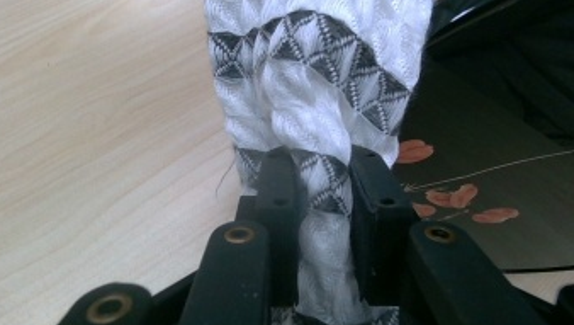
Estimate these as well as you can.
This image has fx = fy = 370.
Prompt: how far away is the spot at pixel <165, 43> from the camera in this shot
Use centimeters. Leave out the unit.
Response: 26.8

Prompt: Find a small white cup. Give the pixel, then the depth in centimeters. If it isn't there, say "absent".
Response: absent

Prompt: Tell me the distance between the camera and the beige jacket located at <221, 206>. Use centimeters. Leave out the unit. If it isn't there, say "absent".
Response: absent

